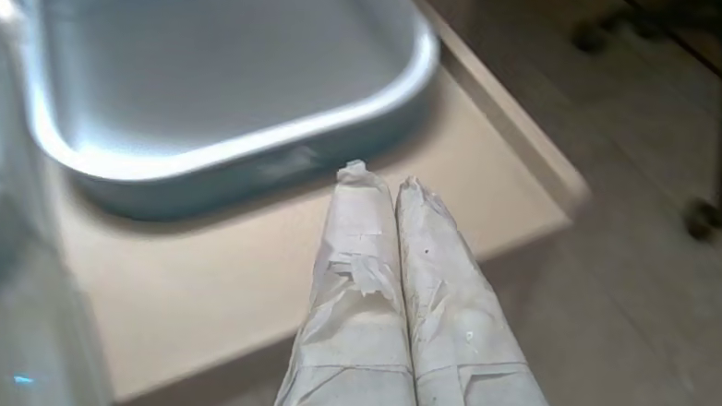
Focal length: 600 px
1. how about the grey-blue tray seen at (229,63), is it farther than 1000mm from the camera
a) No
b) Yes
a)
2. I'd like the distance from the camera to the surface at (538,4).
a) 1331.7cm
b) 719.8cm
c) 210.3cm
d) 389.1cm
c)
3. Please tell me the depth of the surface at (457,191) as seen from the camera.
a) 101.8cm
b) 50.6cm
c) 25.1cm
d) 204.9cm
b)
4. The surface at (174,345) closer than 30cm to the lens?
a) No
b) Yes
a)
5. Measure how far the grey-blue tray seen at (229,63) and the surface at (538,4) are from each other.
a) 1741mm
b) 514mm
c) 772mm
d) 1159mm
a)
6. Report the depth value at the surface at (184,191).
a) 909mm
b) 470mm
b)
